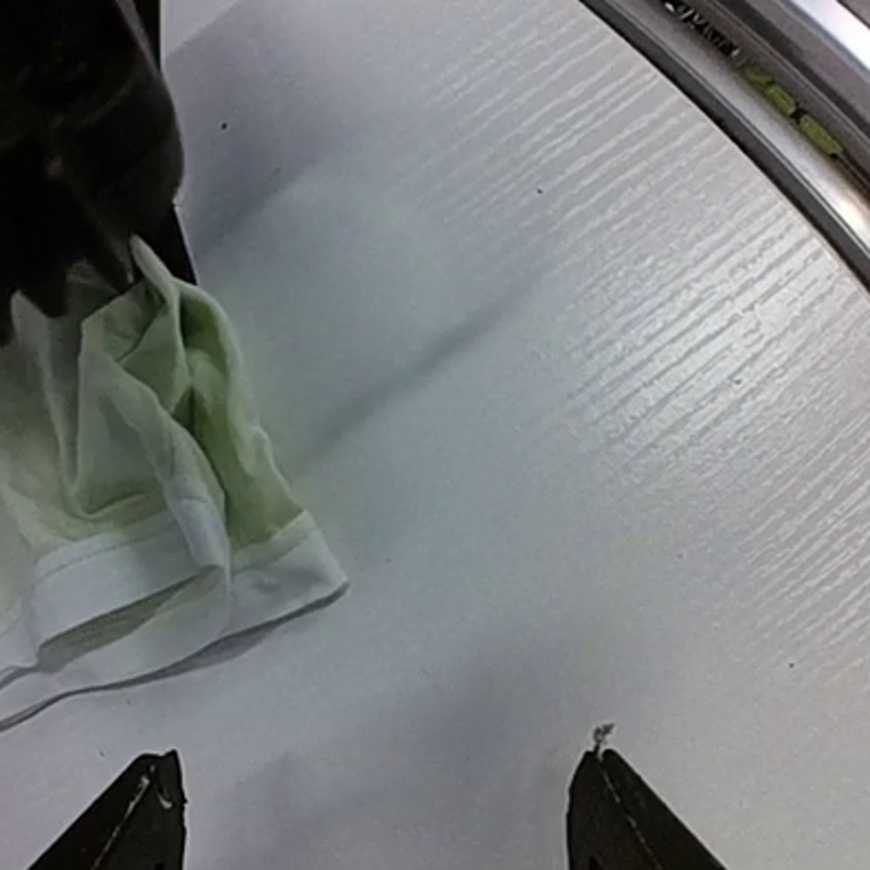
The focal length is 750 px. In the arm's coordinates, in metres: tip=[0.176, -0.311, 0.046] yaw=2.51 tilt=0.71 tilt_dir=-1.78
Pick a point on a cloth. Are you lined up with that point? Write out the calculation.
Cloth: at (75, 512)
Spot straight below the gripper: (456, 729)
Offset right in the picture ≈ -0.077 m
Offset up in the picture ≈ 0.041 m
Picture right, in the arm's axes = (cos(yaw), sin(yaw)) = (cos(2.51), sin(2.51)) = (-0.807, 0.590)
Picture up, in the arm's axes = (-sin(yaw), cos(yaw)) = (-0.590, -0.807)
Move = offset right × picture right + offset up × picture up = -0.077 × (-0.807, 0.590) + 0.041 × (-0.590, -0.807) = (0.038, -0.079) m
New position = tip + move = (0.176, -0.311) + (0.038, -0.079) = (0.214, -0.390) m
Length of the move = √(0.038² + (-0.079)²) = 0.088 m
Lined up (within 0.02 m)? 0.088 ≥ 0.02, so no
